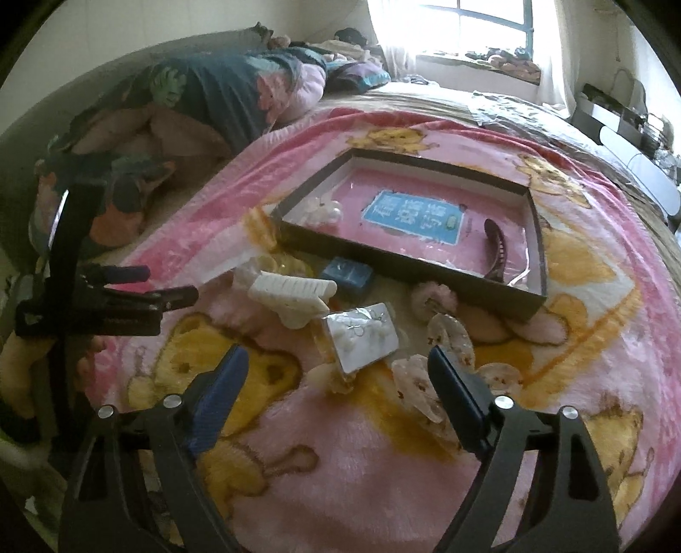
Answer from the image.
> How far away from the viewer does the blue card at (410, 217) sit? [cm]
31.4 cm
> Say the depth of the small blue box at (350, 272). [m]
0.234 m
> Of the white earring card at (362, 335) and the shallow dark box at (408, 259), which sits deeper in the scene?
the shallow dark box
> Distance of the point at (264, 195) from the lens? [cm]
40.6 cm
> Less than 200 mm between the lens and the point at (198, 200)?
no
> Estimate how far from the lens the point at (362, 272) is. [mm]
233 mm
